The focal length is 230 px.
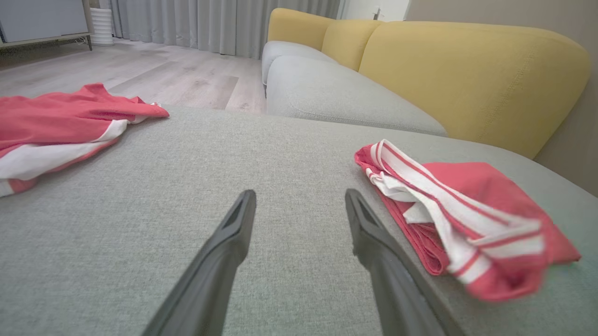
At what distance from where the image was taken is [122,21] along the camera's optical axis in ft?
9.460

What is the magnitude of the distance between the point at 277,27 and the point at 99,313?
2943mm

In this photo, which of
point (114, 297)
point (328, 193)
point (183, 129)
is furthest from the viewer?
point (183, 129)

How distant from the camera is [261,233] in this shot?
189 millimetres

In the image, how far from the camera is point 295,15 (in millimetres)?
2446

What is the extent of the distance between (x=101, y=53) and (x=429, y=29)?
2.805m

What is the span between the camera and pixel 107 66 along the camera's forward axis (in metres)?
1.806

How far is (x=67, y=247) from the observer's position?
151 mm

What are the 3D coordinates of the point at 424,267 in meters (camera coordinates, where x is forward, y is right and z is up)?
(0.191, 0.105, -0.075)

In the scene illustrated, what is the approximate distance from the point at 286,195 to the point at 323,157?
9.7 centimetres

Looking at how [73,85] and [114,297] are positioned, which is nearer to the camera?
[114,297]

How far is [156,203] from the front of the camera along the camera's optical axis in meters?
0.194

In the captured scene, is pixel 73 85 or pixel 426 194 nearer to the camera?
pixel 426 194

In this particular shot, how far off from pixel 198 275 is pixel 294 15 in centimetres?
299.3

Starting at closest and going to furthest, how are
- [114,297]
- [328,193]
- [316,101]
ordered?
1. [114,297]
2. [328,193]
3. [316,101]

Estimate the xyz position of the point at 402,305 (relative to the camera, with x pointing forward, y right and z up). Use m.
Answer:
(0.060, 0.027, -0.034)

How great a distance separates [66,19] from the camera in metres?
1.799

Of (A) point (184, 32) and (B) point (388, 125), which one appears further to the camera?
(A) point (184, 32)

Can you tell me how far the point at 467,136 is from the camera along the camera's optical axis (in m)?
0.739

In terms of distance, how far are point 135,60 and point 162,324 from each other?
2.784 meters

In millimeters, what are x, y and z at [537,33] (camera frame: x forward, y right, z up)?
(586, 657, 402)

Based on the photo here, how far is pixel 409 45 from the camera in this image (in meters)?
1.071

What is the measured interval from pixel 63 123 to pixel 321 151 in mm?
279
